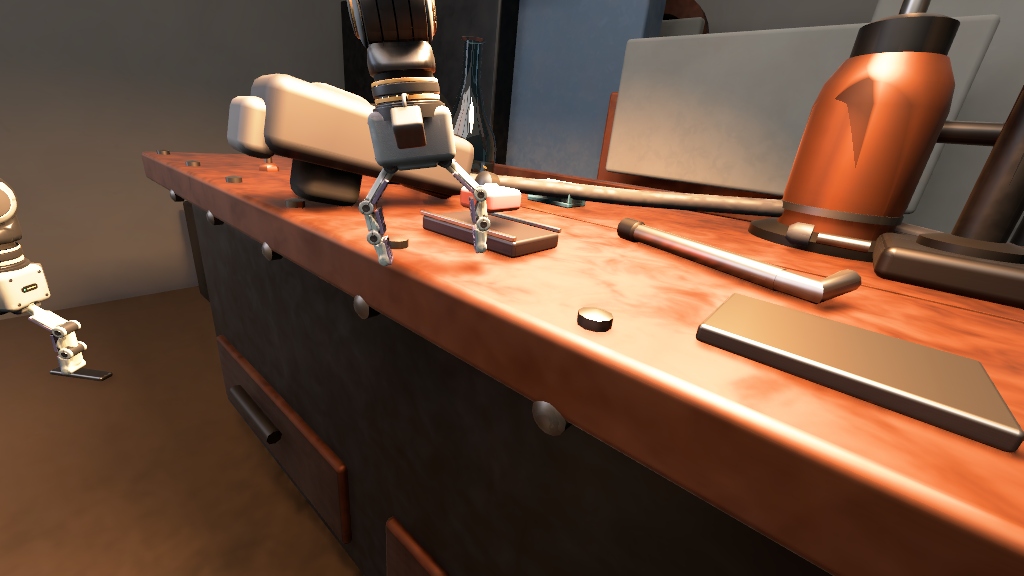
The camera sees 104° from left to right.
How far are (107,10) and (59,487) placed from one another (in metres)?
2.102

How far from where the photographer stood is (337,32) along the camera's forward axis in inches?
104.64

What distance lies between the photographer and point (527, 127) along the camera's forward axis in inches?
79.23

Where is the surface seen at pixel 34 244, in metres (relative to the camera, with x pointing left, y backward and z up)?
(2.289, -1.925, 0.209)

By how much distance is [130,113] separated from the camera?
2040mm

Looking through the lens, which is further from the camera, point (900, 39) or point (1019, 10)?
point (1019, 10)

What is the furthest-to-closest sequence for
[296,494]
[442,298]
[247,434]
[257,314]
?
1. [247,434]
2. [296,494]
3. [257,314]
4. [442,298]

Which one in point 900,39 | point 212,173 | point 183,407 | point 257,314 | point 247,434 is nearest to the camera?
point 900,39

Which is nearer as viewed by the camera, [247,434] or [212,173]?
[212,173]

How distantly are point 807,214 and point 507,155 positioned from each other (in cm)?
159.3

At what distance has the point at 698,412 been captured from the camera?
0.855 ft

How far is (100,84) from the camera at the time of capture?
1.934m

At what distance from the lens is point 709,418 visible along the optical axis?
0.257 meters

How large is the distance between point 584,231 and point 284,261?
2.022 ft

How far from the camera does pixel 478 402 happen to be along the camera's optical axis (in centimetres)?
51.9

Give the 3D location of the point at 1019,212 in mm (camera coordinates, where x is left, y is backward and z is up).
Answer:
(-681, -539, 101)

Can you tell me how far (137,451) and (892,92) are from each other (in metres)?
2.084

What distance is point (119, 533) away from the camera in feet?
3.380

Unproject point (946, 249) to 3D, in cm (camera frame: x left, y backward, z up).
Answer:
(-61.3, -56.6, 5.4)

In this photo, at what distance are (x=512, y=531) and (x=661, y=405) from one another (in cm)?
36.5

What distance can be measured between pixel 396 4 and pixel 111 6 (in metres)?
2.603

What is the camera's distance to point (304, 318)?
832 millimetres

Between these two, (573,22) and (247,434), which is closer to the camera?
(247,434)
